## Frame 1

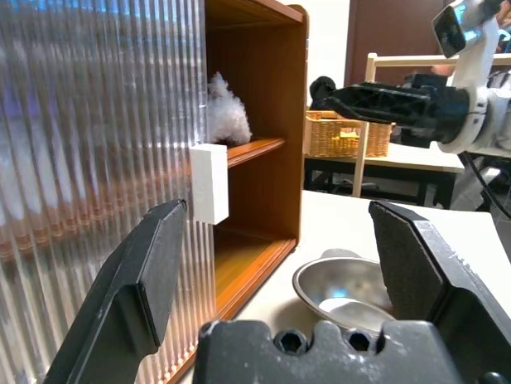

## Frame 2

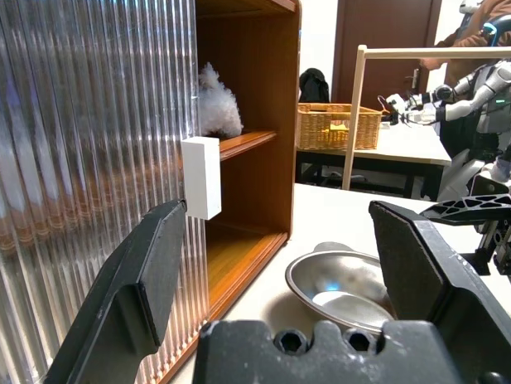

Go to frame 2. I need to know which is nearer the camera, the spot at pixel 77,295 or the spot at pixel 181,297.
The spot at pixel 77,295.

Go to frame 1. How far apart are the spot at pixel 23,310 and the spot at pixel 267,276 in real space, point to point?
11.9 inches.

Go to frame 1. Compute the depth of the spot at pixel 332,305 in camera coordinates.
14.3 inches.

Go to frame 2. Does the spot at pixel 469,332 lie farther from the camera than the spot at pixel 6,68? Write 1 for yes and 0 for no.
0

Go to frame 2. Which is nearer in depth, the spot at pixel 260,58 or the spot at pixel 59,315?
The spot at pixel 59,315.

